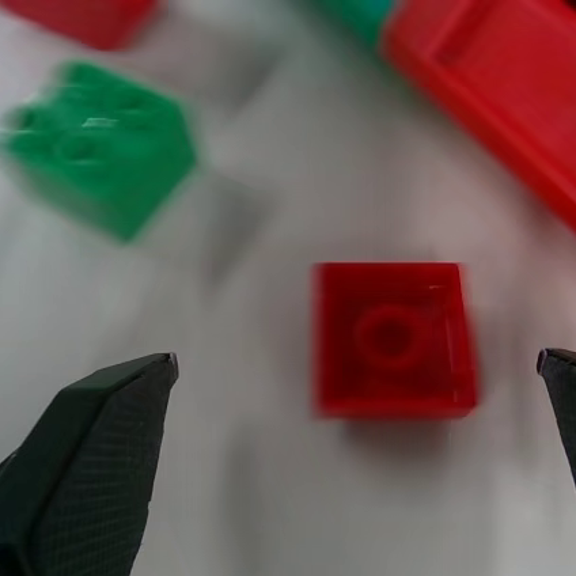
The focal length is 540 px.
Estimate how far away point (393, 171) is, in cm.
14.3
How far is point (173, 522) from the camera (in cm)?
10.8
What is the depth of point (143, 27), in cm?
16.2
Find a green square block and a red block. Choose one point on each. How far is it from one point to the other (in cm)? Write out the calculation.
Green square block: at (102, 148), depth ~ 11.8 cm
Red block: at (394, 353), depth ~ 11.8 cm
Gap across the image ~ 7.9 cm
Depth gap = 11.8 - 11.8 = 0.0 cm
Distance = sqrt(gap across the image**2 + depth gap**2) = sqrt(7.9**2 + 0.0**2) = 7.9 cm
